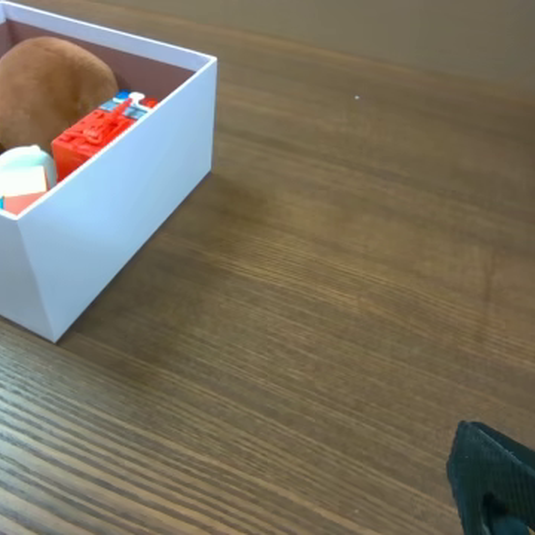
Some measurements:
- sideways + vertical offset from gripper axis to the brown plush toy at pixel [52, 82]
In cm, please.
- The alignment correction needed for the brown plush toy at pixel [52, 82] in the gripper's frame is 11.0 cm to the left and 5.0 cm up.
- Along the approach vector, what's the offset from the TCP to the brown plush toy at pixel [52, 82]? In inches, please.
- Still 10.5 in.
